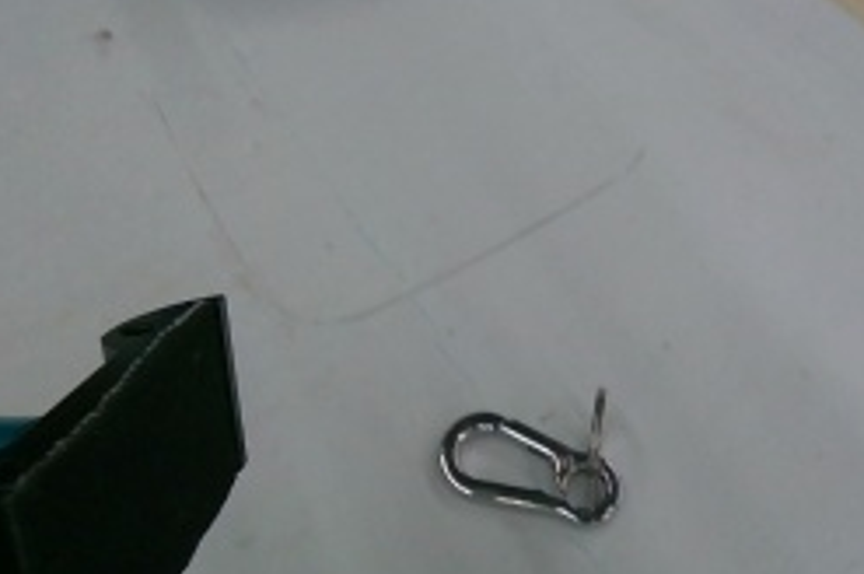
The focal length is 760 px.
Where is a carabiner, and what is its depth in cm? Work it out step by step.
Pixel: (585, 498)
Edge pixels: (451, 482), (599, 458)
Apparent size = sqrt((599 - 451)^2 + (482 - 458)^2) = 150 px
Real size: about 3.9 cm
Depth = focal length * real size / apparent size = 760 * 3.9 / 150 = 19.8 cm
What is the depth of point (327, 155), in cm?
25.8
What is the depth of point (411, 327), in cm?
22.4
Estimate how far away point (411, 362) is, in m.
0.218
